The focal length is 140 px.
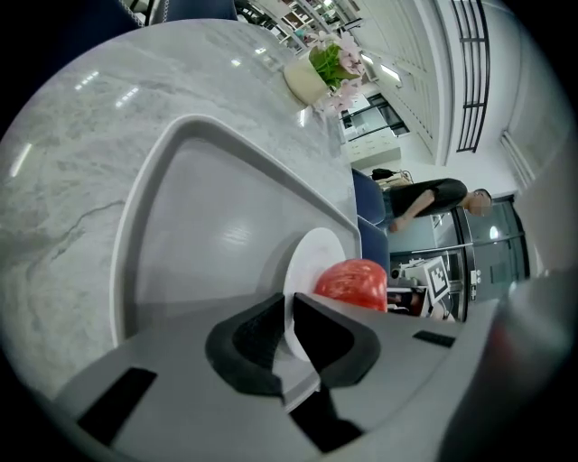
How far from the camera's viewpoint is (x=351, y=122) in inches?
136.37

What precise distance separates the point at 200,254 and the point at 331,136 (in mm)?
530

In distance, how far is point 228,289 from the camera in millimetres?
97

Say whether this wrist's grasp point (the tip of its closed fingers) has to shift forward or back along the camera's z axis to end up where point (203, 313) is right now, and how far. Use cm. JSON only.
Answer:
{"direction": "back", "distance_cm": 3.1}

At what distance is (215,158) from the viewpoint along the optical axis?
0.101m

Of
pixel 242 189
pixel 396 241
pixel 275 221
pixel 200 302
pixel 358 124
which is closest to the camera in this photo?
pixel 200 302

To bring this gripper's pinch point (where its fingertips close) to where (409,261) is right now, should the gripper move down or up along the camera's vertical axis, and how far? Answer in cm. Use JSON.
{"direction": "down", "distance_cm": 68.4}

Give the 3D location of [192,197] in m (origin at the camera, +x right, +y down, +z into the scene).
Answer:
(-0.069, -0.023, 0.086)

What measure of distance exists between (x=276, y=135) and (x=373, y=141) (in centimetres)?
426.8

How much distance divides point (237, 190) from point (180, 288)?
0.291ft

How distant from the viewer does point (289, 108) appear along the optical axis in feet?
0.766

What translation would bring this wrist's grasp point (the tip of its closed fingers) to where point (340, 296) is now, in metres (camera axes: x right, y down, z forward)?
(0.048, 0.018, 0.020)

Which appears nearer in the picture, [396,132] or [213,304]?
[213,304]

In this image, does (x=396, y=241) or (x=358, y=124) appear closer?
(x=396, y=241)

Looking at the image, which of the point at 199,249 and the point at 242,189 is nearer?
the point at 199,249

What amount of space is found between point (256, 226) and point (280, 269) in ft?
0.174

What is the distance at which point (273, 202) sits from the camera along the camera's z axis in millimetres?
148

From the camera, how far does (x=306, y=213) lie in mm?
196

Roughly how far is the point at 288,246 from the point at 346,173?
0.438 metres

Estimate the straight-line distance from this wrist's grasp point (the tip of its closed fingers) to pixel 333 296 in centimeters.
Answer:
5.0

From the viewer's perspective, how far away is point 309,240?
5.77 inches

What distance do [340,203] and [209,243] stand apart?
33.8cm

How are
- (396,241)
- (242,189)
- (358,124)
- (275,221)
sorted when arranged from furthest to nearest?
(358,124), (396,241), (275,221), (242,189)

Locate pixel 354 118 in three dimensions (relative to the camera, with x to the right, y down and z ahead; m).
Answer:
(2.122, -3.554, 3.414)

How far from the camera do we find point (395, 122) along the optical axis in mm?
2834

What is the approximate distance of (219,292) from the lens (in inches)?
3.61

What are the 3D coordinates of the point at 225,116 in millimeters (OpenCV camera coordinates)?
(-72, -129, 122)
